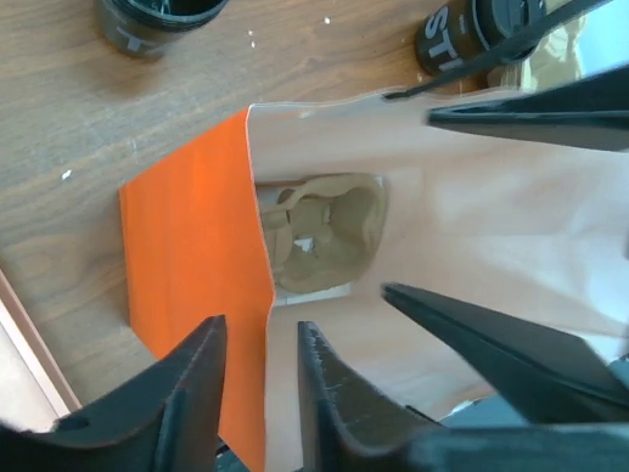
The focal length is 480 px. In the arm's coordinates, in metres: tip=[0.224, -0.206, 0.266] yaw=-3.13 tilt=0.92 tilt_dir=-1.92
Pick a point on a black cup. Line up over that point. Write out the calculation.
Black cup: at (501, 0)
Where the gripper would land: (134, 277)
Error right in the image ~ 0.287 m
Error up in the image ~ 0.240 m
Image right, in the arm's axes = (cos(yaw), sin(yaw)) = (cos(-3.13), sin(-3.13)) = (-1.000, -0.012)
Image up, in the arm's axes = (-sin(yaw), cos(yaw)) = (0.012, -1.000)
Move = error right * image right + error up * image up = 0.287 * (-1.000, -0.012) + 0.240 * (0.012, -1.000) = (-0.284, -0.243) m
Target = tip + move = (0.224, -0.206) + (-0.284, -0.243) = (-0.060, -0.449) m
Length of the move = sqrt((-0.284)**2 + (-0.243)**2) = 0.374 m
Lined up to begin with (within 0.02 m)? 0.374 >= 0.02, so no
